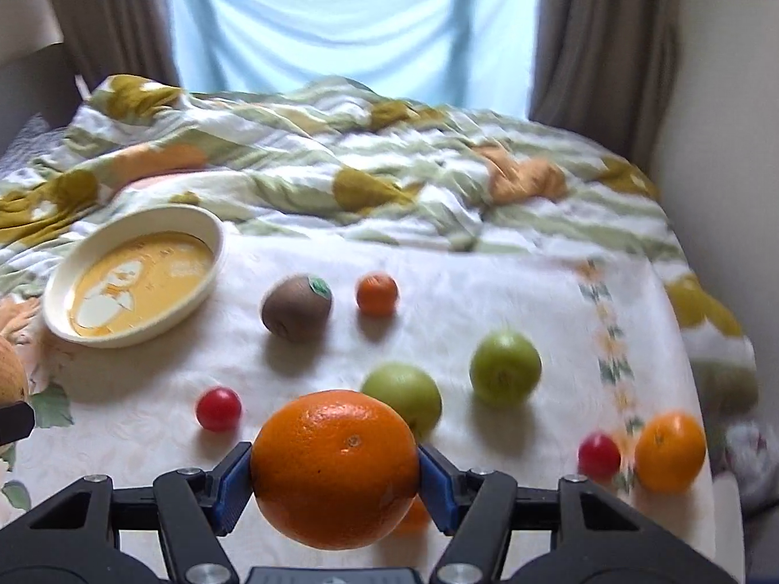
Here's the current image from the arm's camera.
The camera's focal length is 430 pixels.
Assuming identical actual sizes, which would cover fewer pixels: the large orange located at (334, 468) or the kiwi located at (297, 307)? The kiwi
Moving at the same steady speed straight from the camera, which could the gripper reach last, the large orange located at (334, 468) or the kiwi located at (297, 307)? The kiwi
